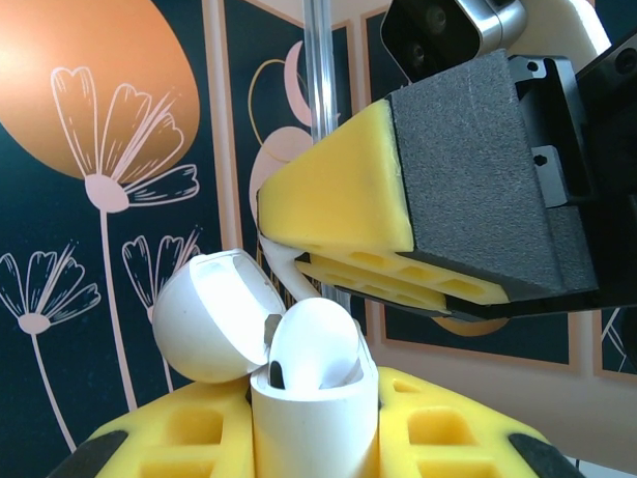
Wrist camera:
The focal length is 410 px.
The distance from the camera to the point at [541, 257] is 8.6 centimetres.
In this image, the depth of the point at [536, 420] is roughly 65.7 centimetres.
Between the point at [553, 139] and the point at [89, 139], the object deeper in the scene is the point at [89, 139].
